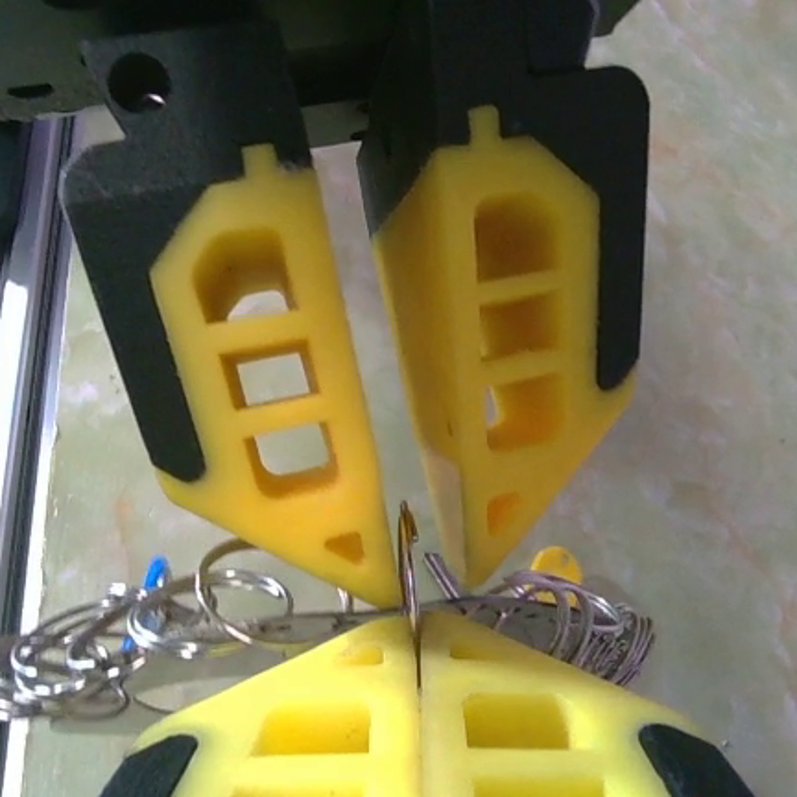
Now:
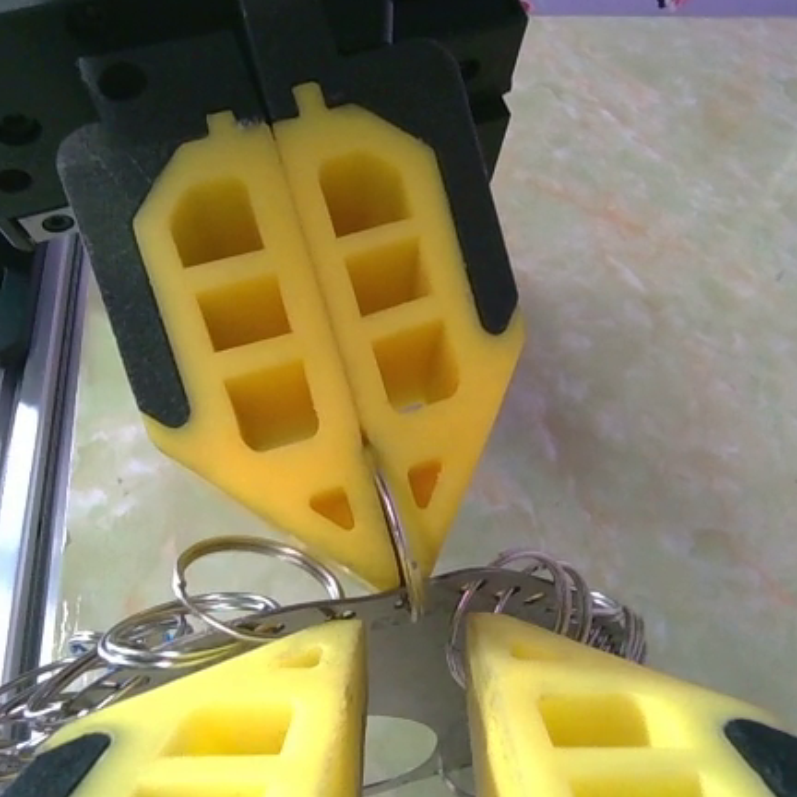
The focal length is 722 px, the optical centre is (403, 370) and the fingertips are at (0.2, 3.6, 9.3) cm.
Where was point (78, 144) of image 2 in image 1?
[86, 175]
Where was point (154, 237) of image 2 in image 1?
[173, 290]
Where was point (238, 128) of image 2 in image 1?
[280, 170]
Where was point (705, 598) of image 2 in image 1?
[674, 548]
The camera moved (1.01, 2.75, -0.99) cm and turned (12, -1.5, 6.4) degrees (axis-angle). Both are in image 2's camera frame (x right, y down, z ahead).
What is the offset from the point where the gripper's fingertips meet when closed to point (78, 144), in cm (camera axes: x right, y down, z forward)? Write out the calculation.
Same point in image 1: (86, 175)
Lens distortion: small
With the camera's turn undone = (86, 175) rotated by (-12, 1.5, -6.4) degrees = (106, 365)
Disparity in y = 365 - 144 = 221 px
Pixels from centre = 365 - 370 = -5 px
Depth = (focal length × move down - pixels from centre × move ahead) / disparity = (722 × 2.75 - (-5) × (-0.99)) / 221 = (1985.5 - 4.95) / 221 = 1980.55 / 221 = 9.0 cm
Right of the camera = (x - centre x) × depth / focal length = (78 - 403) × 9.0 / 722 = -4.1 cm
Down from the camera = (y - centre y) × depth / focal length = (144 - 370) × 9.0 / 722 = -2.8 cm
Offset = (right, down, depth) - fingertips = (-4.1, -2.8, 9.0) - (0.2, 3.6, 9.3) = (-4.3, -6.4, -0.3) cm
Between the fingers? no
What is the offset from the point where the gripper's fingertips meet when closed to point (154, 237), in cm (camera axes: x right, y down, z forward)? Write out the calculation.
Same point in image 1: (173, 290)
Lens distortion: small
With the camera's turn undone = (173, 290) rotated by (-12, 1.5, -6.4) degrees = (194, 467)
Disparity in y = 467 - 237 = 230 px
Pixels from centre = 467 - 370 = 97 px
Depth = (focal length × move down - pixels from centre × move ahead) / disparity = (722 × 2.75 - 97 × (-0.99)) / 230 = (1985.5 - (-96.03)) / 230 = 2081.53 / 230 = 9.1 cm
Right of the camera = (x - centre x) × depth / focal length = (154 - 403) × 9.1 / 722 = -3.1 cm
Down from the camera = (y - centre y) × depth / focal length = (237 - 370) × 9.1 / 722 = -1.7 cm
Offset = (right, down, depth) - fingertips = (-3.1, -1.7, 9.1) - (0.2, 3.6, 9.3) = (-3.3, -5.3, -0.2) cm
Between the fingers? no
